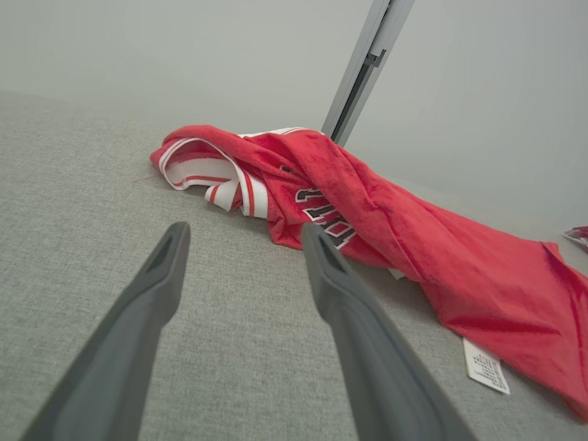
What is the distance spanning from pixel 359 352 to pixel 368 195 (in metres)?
0.149

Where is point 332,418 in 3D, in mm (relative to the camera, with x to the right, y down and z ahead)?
(19, 101, 156)

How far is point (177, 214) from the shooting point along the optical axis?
22.6cm

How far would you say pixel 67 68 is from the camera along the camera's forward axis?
0.556 meters

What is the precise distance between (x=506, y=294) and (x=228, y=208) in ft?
0.685

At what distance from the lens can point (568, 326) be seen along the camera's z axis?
23.8 cm

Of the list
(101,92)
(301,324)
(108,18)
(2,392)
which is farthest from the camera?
(101,92)

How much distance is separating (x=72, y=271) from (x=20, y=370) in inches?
2.25

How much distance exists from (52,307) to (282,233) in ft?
0.502

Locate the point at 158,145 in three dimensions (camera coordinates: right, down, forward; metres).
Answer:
(-0.145, -0.081, 0.305)

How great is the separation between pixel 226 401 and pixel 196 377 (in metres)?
0.019

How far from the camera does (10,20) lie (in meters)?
0.489

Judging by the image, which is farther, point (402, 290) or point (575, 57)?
point (575, 57)

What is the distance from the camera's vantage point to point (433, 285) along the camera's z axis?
0.685 ft

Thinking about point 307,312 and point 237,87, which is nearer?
point 307,312

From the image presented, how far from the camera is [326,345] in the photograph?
0.184 metres

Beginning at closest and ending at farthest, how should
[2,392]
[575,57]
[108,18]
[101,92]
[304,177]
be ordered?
[2,392] < [304,177] < [108,18] < [101,92] < [575,57]

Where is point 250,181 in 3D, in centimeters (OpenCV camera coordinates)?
(-3.1, -2.8, 21.2)

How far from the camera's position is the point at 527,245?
0.328 meters

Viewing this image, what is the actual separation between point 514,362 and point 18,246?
1.072ft

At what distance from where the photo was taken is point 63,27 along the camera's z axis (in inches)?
20.17

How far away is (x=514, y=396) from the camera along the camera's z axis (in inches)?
8.07
